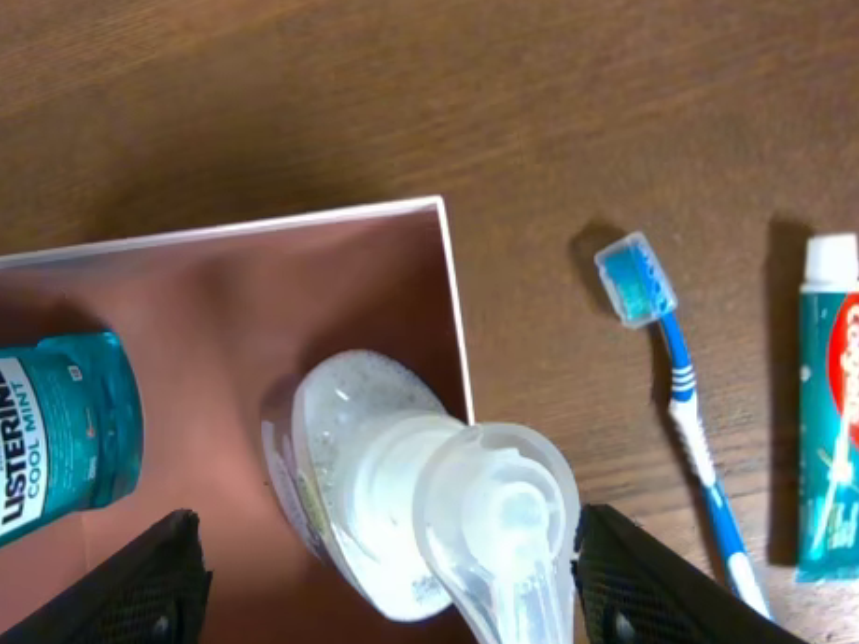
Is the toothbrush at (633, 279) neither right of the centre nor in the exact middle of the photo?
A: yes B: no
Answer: B: no
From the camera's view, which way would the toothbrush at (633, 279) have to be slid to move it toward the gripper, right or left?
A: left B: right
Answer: A: left
